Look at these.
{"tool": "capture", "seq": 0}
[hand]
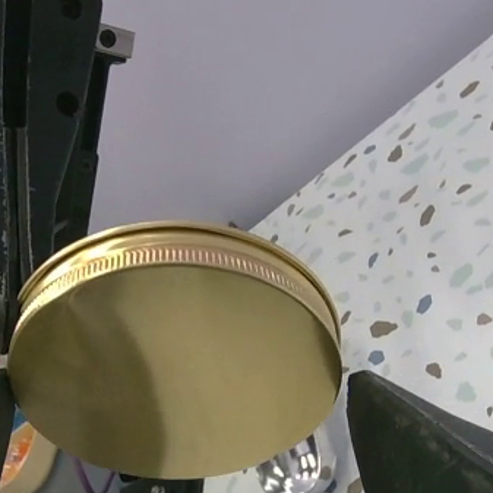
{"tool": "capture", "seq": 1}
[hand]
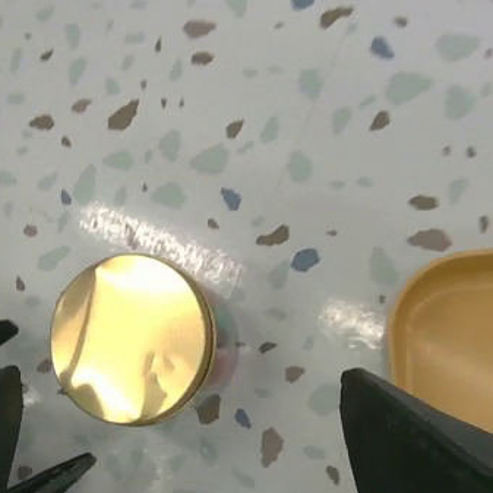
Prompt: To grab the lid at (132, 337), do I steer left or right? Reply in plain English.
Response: Left, no doubt.

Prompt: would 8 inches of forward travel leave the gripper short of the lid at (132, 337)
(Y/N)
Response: N

